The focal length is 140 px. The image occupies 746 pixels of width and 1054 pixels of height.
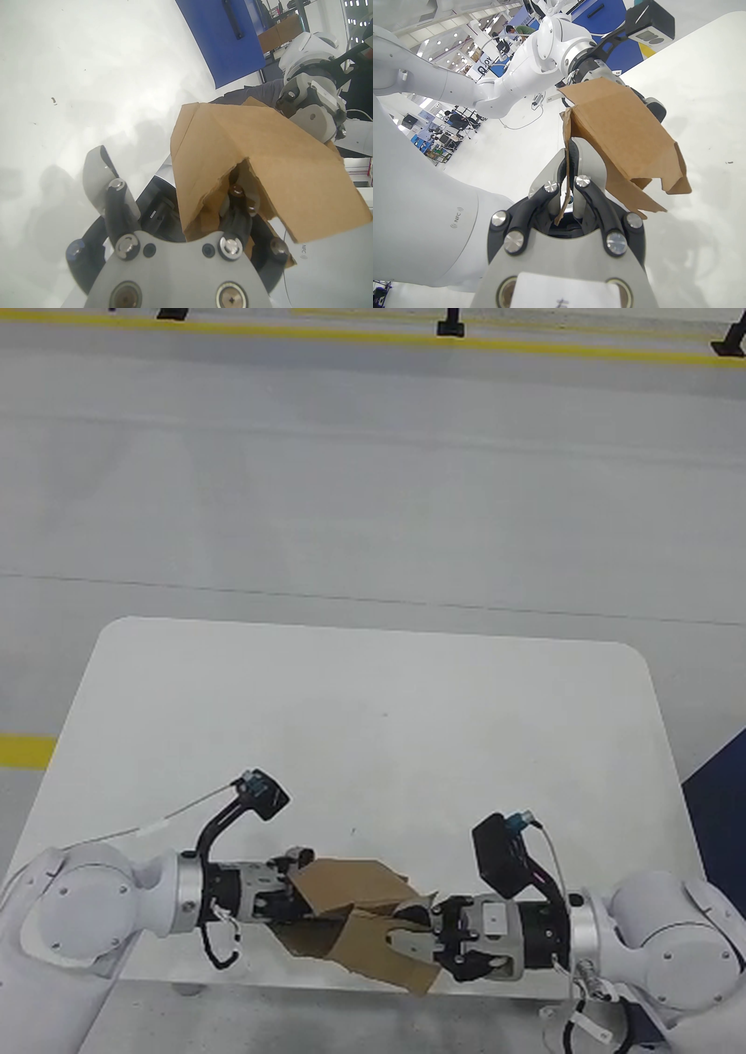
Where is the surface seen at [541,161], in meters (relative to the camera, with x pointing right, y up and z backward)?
(-0.275, -0.159, -1.711)

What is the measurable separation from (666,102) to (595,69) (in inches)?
11.65

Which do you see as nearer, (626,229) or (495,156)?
(626,229)

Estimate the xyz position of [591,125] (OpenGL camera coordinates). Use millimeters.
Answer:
(23, 19, -119)

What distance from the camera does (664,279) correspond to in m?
0.220

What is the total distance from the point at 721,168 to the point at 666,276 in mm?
218

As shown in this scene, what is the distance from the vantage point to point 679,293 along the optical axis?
19.9 centimetres

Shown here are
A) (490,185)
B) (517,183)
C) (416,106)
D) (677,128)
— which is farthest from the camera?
(416,106)

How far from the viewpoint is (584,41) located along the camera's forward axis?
0.843ft

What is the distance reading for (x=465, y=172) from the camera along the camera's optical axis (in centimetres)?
308.8

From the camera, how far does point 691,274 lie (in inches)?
8.00

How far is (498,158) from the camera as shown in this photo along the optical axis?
8.161 feet

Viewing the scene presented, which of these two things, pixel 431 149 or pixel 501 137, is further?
pixel 431 149

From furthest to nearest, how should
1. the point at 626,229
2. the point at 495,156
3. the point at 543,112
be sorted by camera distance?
the point at 495,156 → the point at 543,112 → the point at 626,229

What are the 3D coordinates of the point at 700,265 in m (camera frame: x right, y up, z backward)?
(0.215, -0.188, -0.203)

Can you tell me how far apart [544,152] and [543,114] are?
877 millimetres

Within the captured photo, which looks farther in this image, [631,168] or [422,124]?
[422,124]

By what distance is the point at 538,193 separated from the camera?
0.268 feet

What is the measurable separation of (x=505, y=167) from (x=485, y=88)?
1.924 meters

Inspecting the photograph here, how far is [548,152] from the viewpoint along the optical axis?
1.723 meters

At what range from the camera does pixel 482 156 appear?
3012 mm

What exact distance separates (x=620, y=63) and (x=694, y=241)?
1.573 m

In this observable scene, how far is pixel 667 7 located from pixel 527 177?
3317mm
